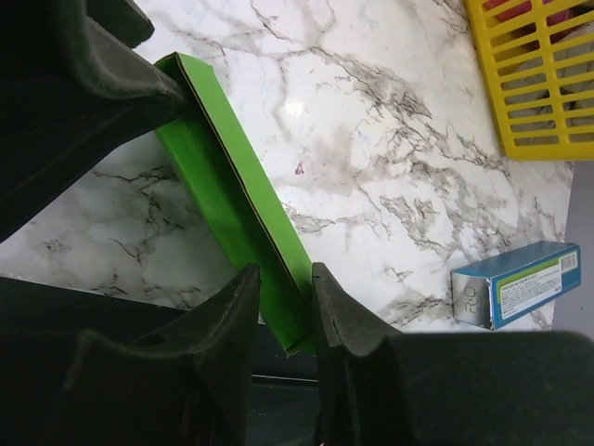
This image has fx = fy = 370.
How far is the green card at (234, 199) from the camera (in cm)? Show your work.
Actual span ≈ 13.3 cm
Edges: (163, 59), (312, 352)
Span in pixels = √((312 - 163)² + (352 - 59)²) = 329 px
Depth = focal length · actual span / span in pixels = 370 · 13.3 / 329 = 15.0 cm
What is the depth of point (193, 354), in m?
0.06
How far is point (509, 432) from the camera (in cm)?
2.9
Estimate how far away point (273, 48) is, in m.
0.24
